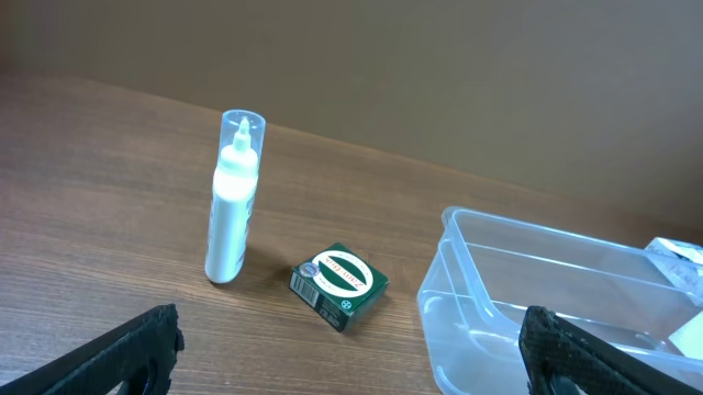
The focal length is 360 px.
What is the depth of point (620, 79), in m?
0.571
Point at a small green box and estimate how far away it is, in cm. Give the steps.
Position in the image: (337, 283)
Endpoints: (310, 257), (367, 308)
Size in the image = sqrt((367 - 310)**2 + (308 - 257)**2) = 76 px
True size ~ 6.6 cm
Distance from the camera = focal length * true size / size in the image = 360 * 6.6 / 76 = 31.3 cm
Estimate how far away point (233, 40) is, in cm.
52.3
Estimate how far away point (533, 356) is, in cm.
8.9
